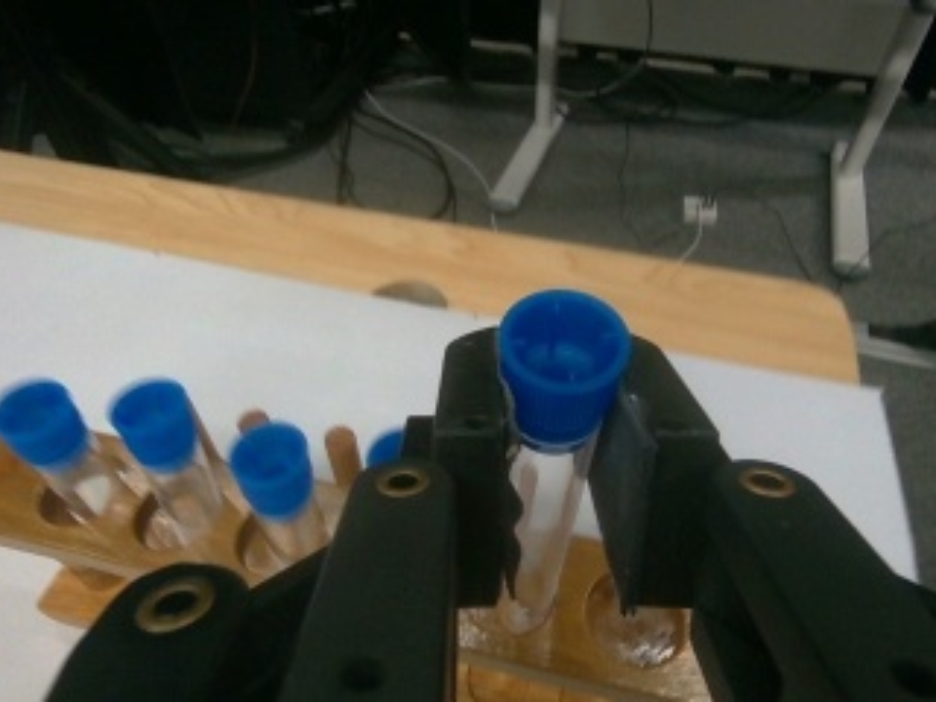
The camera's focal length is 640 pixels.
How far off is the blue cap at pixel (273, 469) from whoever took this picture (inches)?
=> 5
